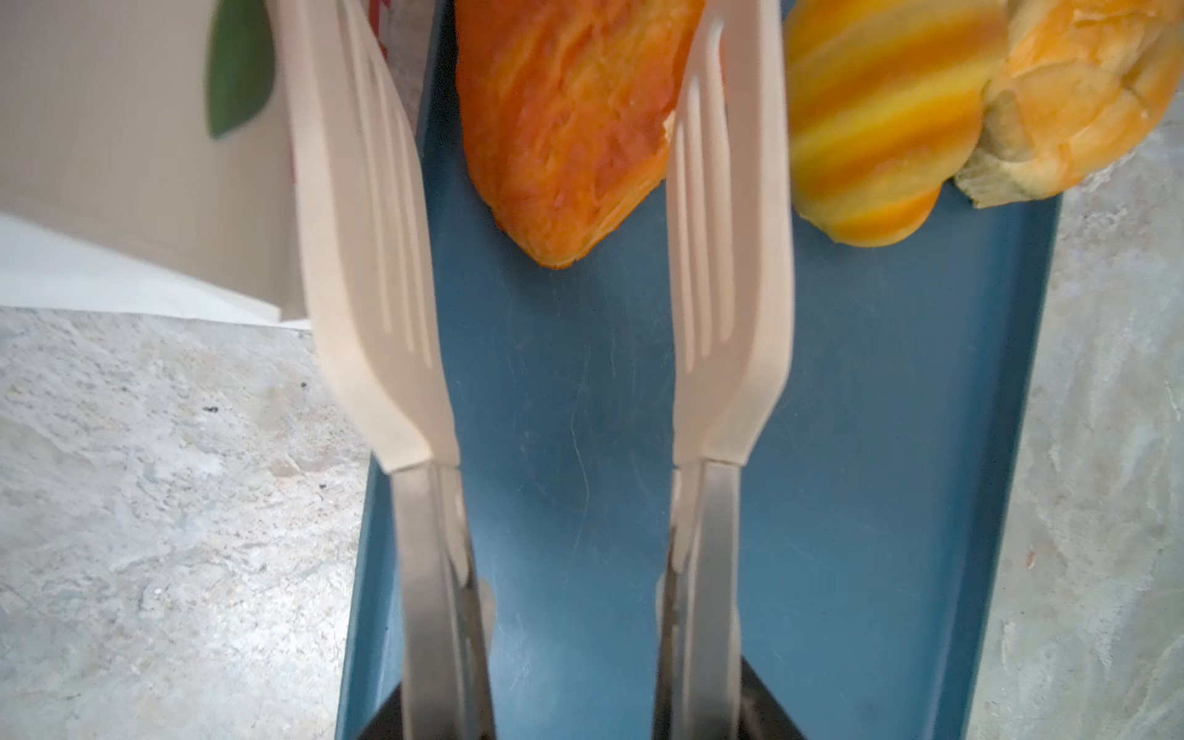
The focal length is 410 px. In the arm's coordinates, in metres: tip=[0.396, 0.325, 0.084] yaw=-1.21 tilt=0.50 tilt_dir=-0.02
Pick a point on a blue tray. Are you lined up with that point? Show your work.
Blue tray: at (578, 513)
Going straight down, the gripper lands at: (534, 546)
Gap right in the image ≈ 0.017 m
Gap up in the image ≈ 0.010 m
Image right, in the arm's axes = (cos(yaw), sin(yaw)) = (cos(-1.21), sin(-1.21)) = (0.353, -0.936)
Image up, in the arm's axes = (-sin(yaw), cos(yaw)) = (0.936, 0.353)
Move = gap right * image right + gap up * image up = 0.017 * (0.353, -0.936) + 0.010 * (0.936, 0.353) = (0.015, -0.012) m
New position = tip + move = (0.396, 0.325) + (0.015, -0.012) = (0.411, 0.313) m
Length of the move = sqrt(0.015^2 + (-0.012)^2) = 0.019 m
Lined up (within 0.02 m)? 0.019 < 0.02, so yes
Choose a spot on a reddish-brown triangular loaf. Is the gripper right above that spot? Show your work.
Reddish-brown triangular loaf: at (562, 127)
Going straight down, the gripper lands at: (534, 546)
Gap right in the image ≈ 0.004 m
Gap up in the image ≈ 0.120 m
Image right, in the arm's axes = (cos(yaw), sin(yaw)) = (cos(-1.21), sin(-1.21)) = (0.353, -0.936)
Image up, in the arm's axes = (-sin(yaw), cos(yaw)) = (0.936, 0.353)
Move = gap right * image right + gap up * image up = 0.004 * (0.353, -0.936) + 0.120 * (0.936, 0.353) = (0.114, 0.039) m
New position = tip + move = (0.396, 0.325) + (0.114, 0.039) = (0.510, 0.364) m
Length of the move = sqrt(0.114^2 + 0.039^2) = 0.120 m
Lined up (within 0.02 m)? 0.120 >= 0.02, so no
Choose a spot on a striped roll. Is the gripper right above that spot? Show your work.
Striped roll: at (883, 115)
Going straight down, the gripper lands at: (534, 546)
Gap right in the image ≈ 0.102 m
Gap up in the image ≈ 0.131 m
Image right, in the arm's axes = (cos(yaw), sin(yaw)) = (cos(-1.21), sin(-1.21)) = (0.353, -0.936)
Image up, in the arm's axes = (-sin(yaw), cos(yaw)) = (0.936, 0.353)
Move = gap right * image right + gap up * image up = 0.102 * (0.353, -0.936) + 0.131 * (0.936, 0.353) = (0.159, -0.049) m
New position = tip + move = (0.396, 0.325) + (0.159, -0.049) = (0.555, 0.276) m
Length of the move = sqrt(0.159^2 + (-0.049)^2) = 0.166 m
Lined up (within 0.02 m)? 0.166 >= 0.02, so no
